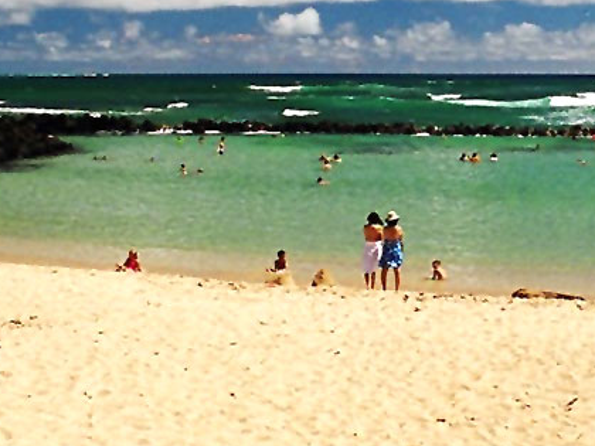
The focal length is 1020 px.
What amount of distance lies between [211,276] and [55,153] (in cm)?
2472

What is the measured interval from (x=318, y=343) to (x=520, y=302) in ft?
12.7

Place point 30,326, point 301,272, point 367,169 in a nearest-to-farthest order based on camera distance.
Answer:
point 30,326, point 301,272, point 367,169

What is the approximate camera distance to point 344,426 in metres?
8.21

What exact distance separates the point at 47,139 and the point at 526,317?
33197 millimetres

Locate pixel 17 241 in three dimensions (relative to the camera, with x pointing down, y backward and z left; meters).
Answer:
(0.35, -20.22, 5.44)

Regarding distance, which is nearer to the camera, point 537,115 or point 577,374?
point 577,374

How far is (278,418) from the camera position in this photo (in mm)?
8382

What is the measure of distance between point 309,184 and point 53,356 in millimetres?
19798

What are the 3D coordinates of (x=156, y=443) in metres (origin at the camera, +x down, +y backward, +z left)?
(1.64, -7.72, 1.04)

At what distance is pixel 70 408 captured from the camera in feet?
27.9

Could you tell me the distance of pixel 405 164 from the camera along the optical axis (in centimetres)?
3577

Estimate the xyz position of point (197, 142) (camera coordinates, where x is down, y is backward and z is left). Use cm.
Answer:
(-370, -4671, 451)

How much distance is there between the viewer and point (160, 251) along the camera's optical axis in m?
19.0

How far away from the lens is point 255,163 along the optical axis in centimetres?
3641

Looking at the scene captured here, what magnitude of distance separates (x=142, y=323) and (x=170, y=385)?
8.42 ft

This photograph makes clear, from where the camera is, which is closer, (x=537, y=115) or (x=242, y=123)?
(x=242, y=123)

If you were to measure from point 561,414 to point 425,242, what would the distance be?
1112 centimetres

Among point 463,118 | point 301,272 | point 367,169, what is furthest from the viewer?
point 463,118

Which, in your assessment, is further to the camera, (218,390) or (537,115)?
(537,115)

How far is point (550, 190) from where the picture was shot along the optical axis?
27.6 metres

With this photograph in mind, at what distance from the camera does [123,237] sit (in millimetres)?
20640

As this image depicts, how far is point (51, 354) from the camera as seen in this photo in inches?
401
